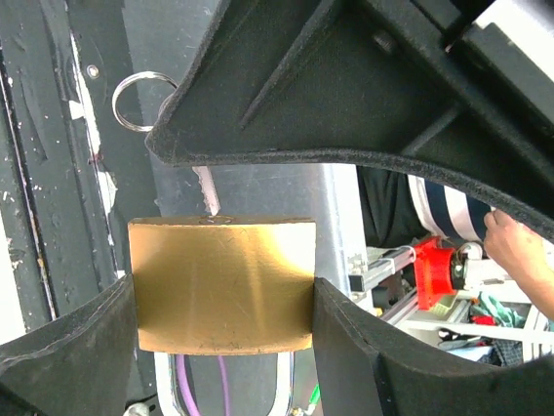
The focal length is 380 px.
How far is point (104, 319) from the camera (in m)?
0.101
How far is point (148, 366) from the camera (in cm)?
39.3
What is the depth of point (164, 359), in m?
0.159
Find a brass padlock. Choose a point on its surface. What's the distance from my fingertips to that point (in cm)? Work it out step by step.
Where the fingertips would meet: pixel (228, 287), depth ≈ 14.9 cm
Brass padlock: pixel (223, 283), depth ≈ 13.2 cm
Forward = object depth - fingertip depth = 13.2 - 14.9 = -1.7 cm
Right of the fingertips ≈ -0.1 cm
Down from the fingertips ≈ -0.3 cm
Distance = sqrt(forward^2 + right^2 + down^2) = sqrt((-1.7)^2 + (-0.1)^2 + (-0.3)^2) = 1.7 cm
